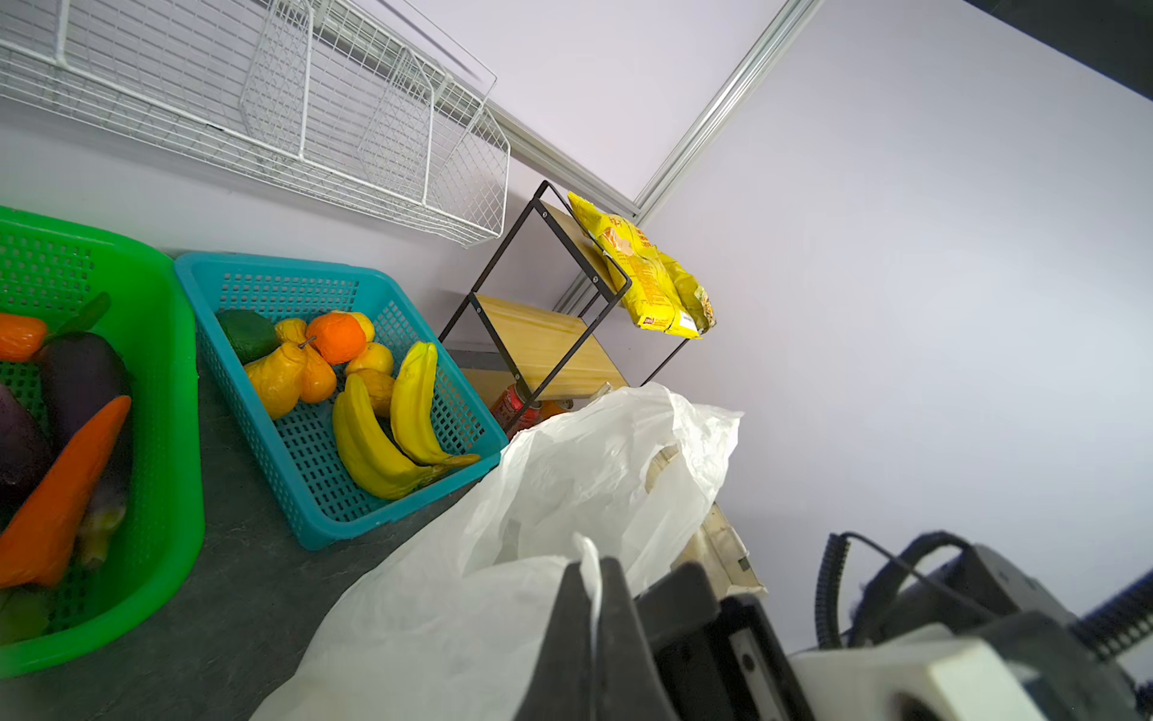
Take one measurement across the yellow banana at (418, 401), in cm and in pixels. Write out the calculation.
True size ≈ 14.0 cm
Edge pixels: (403, 362), (443, 464)
Size in the image = √((443 − 403)² + (464 − 362)²) = 110 px
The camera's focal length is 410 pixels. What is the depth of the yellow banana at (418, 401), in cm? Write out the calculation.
Depth = focal length × true size ÷ size in the image = 410 × 14.0 ÷ 110 = 52.2 cm
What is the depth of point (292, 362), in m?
0.461
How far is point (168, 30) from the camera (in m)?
0.340
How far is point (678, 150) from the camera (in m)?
0.829
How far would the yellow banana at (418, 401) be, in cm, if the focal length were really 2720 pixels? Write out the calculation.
Depth = focal length × true size ÷ size in the image = 2720 × 14.0 ÷ 110 = 346.2 cm
